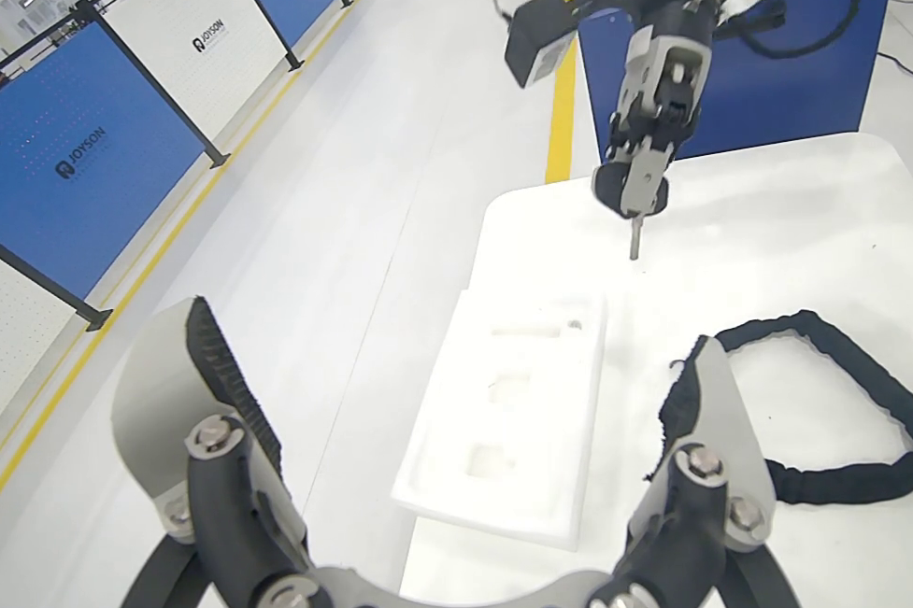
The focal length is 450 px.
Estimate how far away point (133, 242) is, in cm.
272.6
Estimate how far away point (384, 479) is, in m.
1.274
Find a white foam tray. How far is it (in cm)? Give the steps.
Position in the image: (498, 452)
Endpoints: (423, 399), (594, 423)
Size in the image = √((594 - 423)² + (423 - 399)²) = 173 px
Real size ≈ 20.4 cm
Depth = focal length × real size / size in the image = 450 × 20.4 / 173 = 53.1 cm
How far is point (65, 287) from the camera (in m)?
2.363
